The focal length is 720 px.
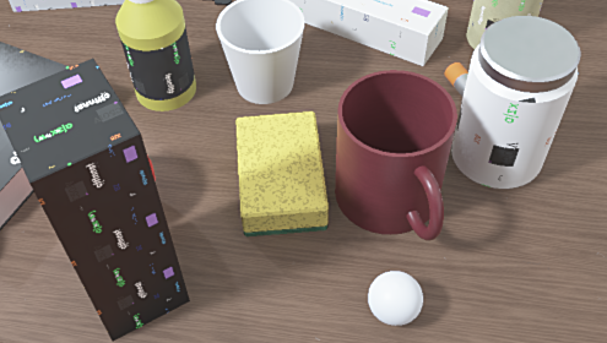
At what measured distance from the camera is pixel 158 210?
0.458 metres

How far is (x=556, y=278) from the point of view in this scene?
0.569 m

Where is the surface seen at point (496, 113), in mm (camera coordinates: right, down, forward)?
(144, -44, 553)

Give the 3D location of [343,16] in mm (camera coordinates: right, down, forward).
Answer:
(40, -154, 722)

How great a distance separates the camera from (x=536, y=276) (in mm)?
571

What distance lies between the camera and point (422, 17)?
698 mm

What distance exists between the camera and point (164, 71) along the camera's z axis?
64.6 cm

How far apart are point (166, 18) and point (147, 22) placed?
0.054 feet

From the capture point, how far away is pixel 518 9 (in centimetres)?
66.5

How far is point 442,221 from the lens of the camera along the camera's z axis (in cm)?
52.7

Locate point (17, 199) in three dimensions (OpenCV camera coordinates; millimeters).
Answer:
(-248, 24, 613)

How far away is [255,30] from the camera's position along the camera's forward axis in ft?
2.265

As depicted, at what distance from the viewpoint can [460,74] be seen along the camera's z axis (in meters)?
0.683

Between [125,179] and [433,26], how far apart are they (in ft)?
1.246
